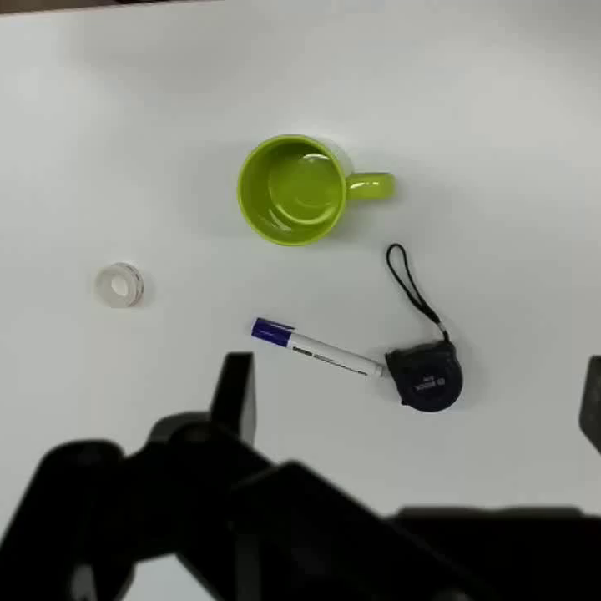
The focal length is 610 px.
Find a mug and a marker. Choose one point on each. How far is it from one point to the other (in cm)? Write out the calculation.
Mug: pixel (299, 182), depth ≈ 56.0 cm
Marker: pixel (269, 330), depth ≈ 59.2 cm
Gap across the image ≈ 14.1 cm
Depth gap = 59.2 - 56.0 = 3.2 cm
Distance = sqrt(gap across the image^2 + depth gap^2) = sqrt(14.1^2 + 3.2^2) = 14.5 cm
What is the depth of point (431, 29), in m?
0.514
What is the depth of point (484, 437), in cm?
60.3
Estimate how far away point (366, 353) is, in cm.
59.7
